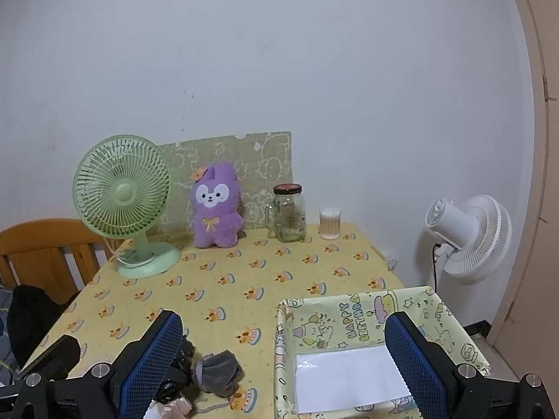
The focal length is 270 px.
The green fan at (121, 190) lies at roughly 44.2 cm from the camera.
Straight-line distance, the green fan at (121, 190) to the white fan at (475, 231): 89.7 cm.
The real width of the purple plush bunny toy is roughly 12.2 cm.
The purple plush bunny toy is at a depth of 66.9 cm.
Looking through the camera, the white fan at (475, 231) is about 64.0 cm away.
